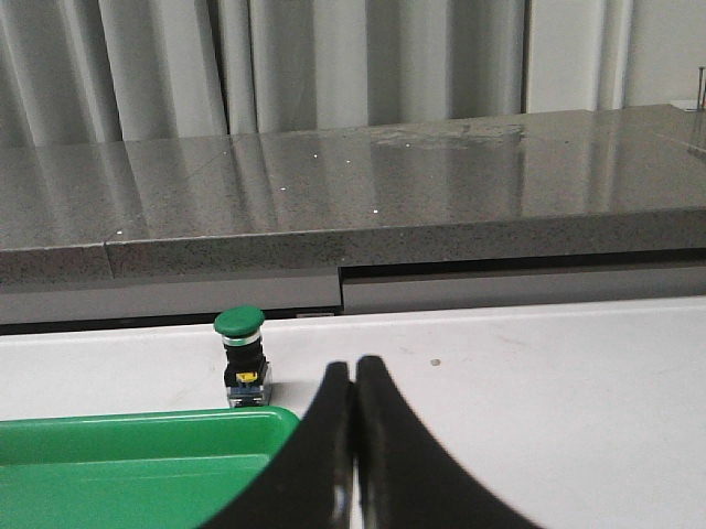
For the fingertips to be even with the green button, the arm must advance 26.8 centimeters.
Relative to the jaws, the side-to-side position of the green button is 9.0 centimeters left.
